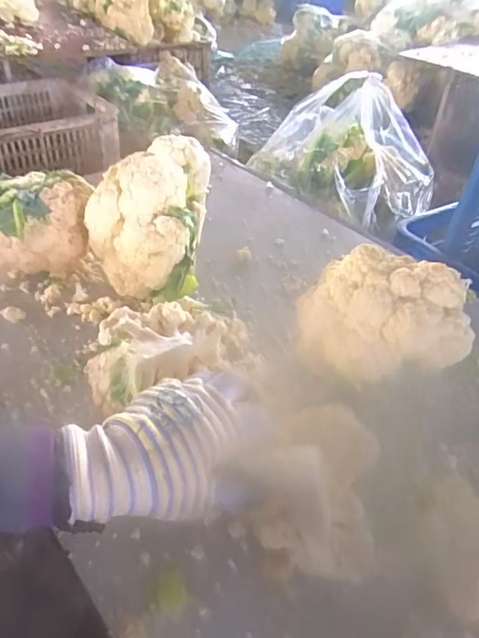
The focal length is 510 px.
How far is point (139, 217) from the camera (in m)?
0.54
